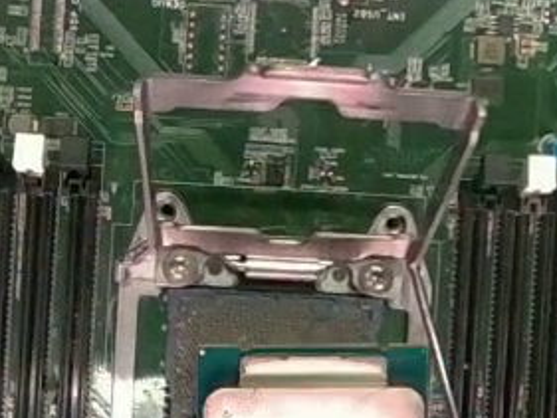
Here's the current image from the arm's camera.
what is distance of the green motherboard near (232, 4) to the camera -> around 19.0 cm
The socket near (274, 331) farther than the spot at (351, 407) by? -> around 4.0 cm
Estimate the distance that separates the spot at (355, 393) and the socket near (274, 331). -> around 4.4 cm
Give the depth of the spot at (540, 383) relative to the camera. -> around 19.6 cm
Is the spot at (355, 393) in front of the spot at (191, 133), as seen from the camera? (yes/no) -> yes
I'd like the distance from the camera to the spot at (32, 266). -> around 18.9 cm
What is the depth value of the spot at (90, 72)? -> around 18.9 cm
